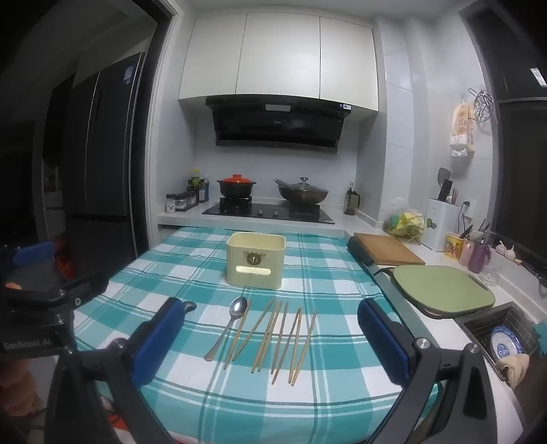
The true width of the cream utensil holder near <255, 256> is 15.5cm.
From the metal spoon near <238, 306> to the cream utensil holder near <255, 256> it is 14.2cm.
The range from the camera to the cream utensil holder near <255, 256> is 55.4cm.
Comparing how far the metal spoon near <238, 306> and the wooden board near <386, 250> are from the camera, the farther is the wooden board.
